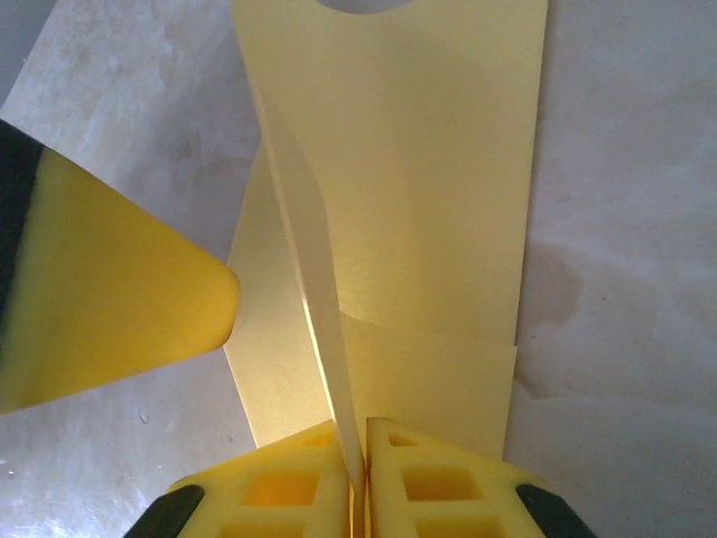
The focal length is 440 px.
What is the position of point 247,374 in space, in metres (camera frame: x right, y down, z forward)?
(-0.033, 0.030, 0.130)

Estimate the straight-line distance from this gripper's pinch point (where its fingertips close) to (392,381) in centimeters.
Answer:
1.5

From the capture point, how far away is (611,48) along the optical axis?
0.09m

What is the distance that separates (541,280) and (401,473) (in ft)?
0.16

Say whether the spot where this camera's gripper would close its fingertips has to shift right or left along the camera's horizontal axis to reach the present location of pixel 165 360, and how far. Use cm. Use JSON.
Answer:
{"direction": "left", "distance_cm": 3.3}

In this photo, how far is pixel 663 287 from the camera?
7.7 cm

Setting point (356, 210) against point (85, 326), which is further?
point (356, 210)

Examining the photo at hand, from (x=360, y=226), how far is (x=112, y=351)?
0.07 meters

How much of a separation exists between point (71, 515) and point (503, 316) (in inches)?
7.06

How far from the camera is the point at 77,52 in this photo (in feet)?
1.07

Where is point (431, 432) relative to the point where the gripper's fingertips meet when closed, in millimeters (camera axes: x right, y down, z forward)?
(15, -2, 0)

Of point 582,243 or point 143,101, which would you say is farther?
point 143,101

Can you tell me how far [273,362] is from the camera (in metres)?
0.12

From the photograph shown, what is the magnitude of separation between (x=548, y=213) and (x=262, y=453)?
73 mm

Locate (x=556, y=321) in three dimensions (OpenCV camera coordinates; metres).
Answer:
(0.039, 0.009, 0.086)

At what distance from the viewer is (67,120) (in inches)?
11.67

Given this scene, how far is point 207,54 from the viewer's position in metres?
0.20

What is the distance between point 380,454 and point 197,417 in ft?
0.29

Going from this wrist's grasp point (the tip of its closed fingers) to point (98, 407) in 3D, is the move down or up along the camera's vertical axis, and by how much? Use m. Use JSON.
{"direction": "down", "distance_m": 0.019}

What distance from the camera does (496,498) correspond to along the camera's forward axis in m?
0.06

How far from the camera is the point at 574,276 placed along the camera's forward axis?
87 mm

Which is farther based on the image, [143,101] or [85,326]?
[143,101]

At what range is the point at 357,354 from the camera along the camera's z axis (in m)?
0.11

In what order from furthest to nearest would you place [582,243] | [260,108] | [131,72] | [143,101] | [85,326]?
[131,72]
[143,101]
[260,108]
[582,243]
[85,326]

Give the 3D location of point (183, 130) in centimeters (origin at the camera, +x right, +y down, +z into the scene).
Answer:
(-7.9, -6.4, 19.7)

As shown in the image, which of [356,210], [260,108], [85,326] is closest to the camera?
[85,326]
